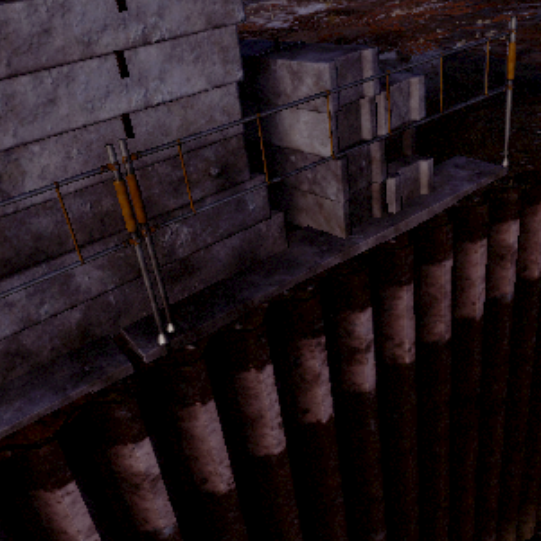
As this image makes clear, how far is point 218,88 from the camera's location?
3962 mm

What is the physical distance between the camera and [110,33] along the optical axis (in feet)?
11.3

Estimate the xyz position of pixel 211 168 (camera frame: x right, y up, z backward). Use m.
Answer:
(-0.44, 0.76, -4.18)

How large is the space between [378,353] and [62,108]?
11.0 feet

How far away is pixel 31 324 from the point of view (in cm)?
378

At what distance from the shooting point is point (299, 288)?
447 cm

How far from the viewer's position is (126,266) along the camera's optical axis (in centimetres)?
404

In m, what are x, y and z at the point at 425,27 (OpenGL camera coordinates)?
(3.59, 5.67, -13.05)

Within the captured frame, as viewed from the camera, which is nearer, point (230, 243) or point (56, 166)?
point (56, 166)

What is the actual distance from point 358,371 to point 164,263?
6.39 feet

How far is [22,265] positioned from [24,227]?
0.25 metres

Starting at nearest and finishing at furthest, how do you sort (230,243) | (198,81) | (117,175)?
(117,175), (198,81), (230,243)

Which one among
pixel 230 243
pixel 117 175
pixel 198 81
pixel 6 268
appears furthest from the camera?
pixel 230 243

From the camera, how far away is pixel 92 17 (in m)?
3.34

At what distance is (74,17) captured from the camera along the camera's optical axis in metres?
3.28

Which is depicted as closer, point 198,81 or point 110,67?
point 110,67

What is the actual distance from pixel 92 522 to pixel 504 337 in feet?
14.8

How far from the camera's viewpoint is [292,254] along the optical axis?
4792 millimetres

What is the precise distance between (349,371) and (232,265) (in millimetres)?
1393

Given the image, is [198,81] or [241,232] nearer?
[198,81]

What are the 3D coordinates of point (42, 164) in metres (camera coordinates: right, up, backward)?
(-1.39, 0.65, -3.47)

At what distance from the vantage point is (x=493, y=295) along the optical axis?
6002mm

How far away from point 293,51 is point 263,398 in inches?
111
